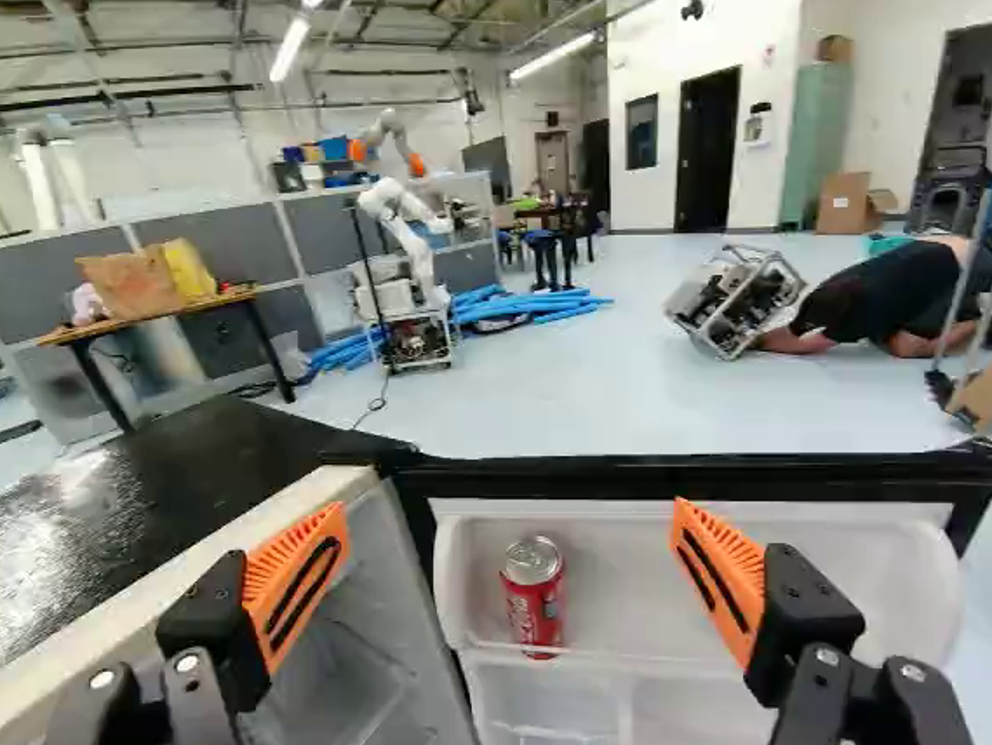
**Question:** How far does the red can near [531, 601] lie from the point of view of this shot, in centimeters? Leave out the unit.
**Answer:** 34.5

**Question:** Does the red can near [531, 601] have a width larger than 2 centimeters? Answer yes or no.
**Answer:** yes

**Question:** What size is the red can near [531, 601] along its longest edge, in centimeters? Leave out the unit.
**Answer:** 9.8

